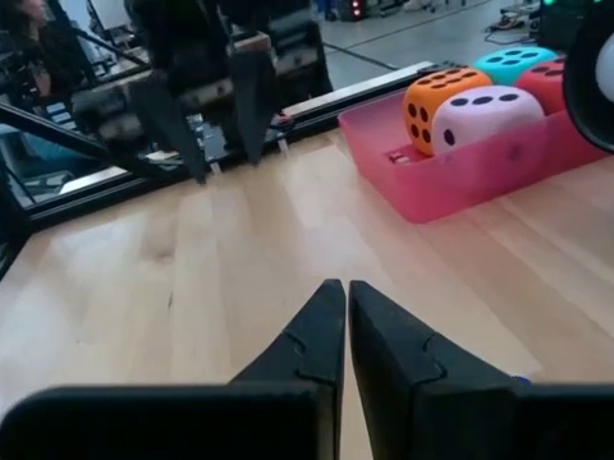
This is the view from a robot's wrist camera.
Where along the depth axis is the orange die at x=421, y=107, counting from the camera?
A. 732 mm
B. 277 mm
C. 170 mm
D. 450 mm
D
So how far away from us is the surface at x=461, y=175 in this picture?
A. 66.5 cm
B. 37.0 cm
B
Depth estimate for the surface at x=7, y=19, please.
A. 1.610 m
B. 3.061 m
A
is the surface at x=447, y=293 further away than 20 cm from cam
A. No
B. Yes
B
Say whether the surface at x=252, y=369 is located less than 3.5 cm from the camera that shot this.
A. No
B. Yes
A
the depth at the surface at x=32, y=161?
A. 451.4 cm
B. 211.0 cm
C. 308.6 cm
B
